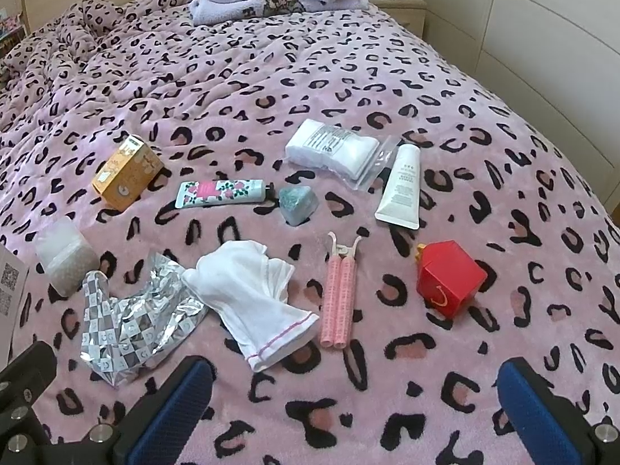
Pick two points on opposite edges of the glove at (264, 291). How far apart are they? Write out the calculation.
Actual size ≈ 7.7 cm
Opposite edges: (224, 324), (294, 268)
Apparent size = √((294 - 224)² + (324 - 268)²) = 90 px
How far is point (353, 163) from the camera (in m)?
0.363
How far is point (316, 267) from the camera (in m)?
0.329
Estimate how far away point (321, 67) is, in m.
0.563
